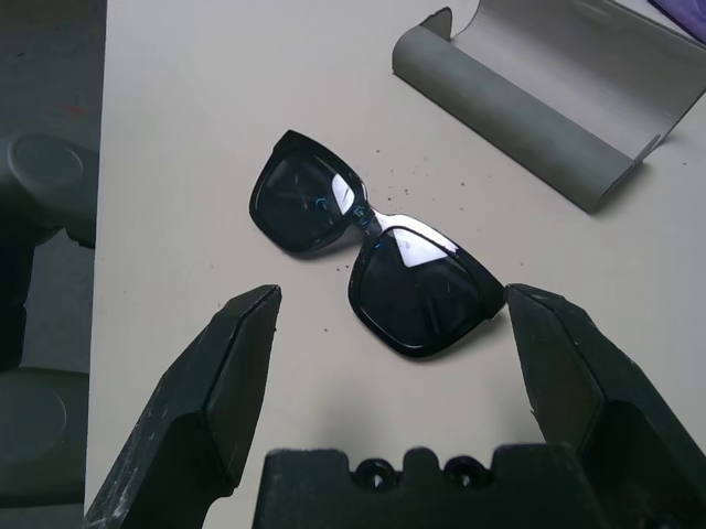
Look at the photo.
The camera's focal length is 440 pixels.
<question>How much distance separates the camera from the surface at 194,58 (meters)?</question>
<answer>0.274 m</answer>
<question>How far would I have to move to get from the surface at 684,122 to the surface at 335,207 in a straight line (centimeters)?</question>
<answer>22.7 cm</answer>
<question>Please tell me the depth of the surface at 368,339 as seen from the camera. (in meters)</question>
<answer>0.190 m</answer>
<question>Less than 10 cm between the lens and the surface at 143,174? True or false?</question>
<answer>False</answer>
